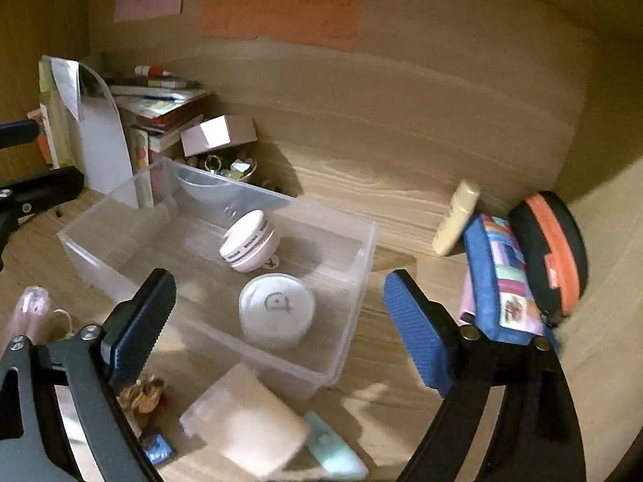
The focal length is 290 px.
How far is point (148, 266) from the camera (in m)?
0.286
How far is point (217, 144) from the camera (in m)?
0.327
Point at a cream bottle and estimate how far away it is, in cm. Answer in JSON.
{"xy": [457, 216], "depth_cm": 28.9}
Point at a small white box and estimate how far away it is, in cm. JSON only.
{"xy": [218, 133], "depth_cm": 32.2}
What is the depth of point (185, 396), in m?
0.180
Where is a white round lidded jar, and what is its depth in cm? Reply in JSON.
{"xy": [276, 311], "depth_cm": 22.2}
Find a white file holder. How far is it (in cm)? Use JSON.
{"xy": [107, 149], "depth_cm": 32.8}
